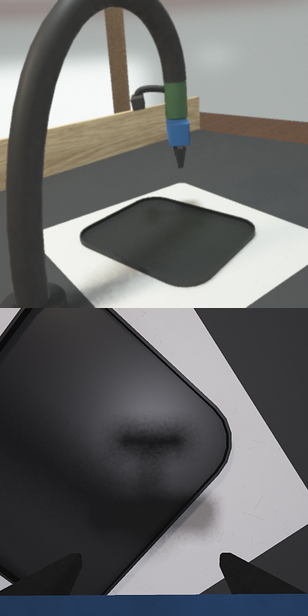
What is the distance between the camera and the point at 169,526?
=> The point at 169,526 has a depth from the camera of 9.1 in.
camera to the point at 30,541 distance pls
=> From the lens, the point at 30,541 is about 9.5 in away.
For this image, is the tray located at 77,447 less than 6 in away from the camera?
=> No
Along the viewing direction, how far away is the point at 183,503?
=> In this image, the depth of the point at 183,503 is roughly 9.3 in.
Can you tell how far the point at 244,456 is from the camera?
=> The point at 244,456 has a depth from the camera of 9.1 in.
